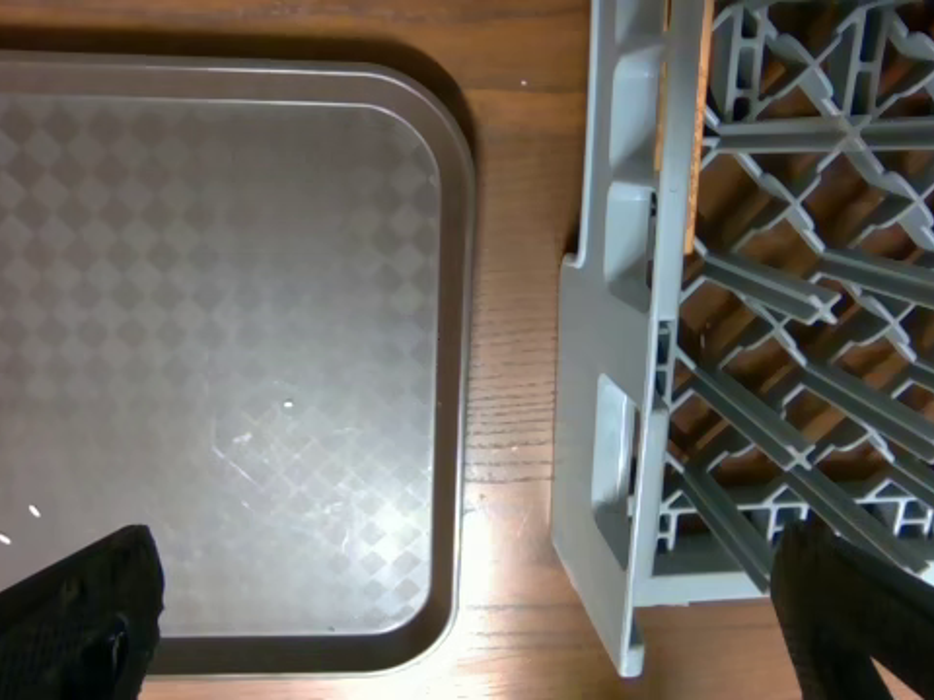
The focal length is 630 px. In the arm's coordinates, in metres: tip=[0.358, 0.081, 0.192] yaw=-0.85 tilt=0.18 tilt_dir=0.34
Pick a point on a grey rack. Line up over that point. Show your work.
Grey rack: pixel (866, 100)
Where the gripper would land: (425, 307)
Gap right in the image ≈ 0.179 m
Gap up in the image ≈ 0.089 m
Image right, in the arm's axes = (cos(yaw), sin(yaw)) = (cos(-0.85), sin(-0.85)) = (0.660, -0.751)
Image up, in the arm's axes = (-sin(yaw), cos(yaw)) = (0.751, 0.660)
Move = gap right × image right + gap up × image up = 0.179 × (0.660, -0.751) + 0.089 × (0.751, 0.660) = (0.185, -0.076) m
Target = tip + move = (0.358, 0.081) + (0.185, -0.076) = (0.543, 0.005) m
Length of the move = √(0.185² + (-0.076)²) = 0.200 m
Lined up before the move (within 0.02 m)? 0.200 ≥ 0.02, so no
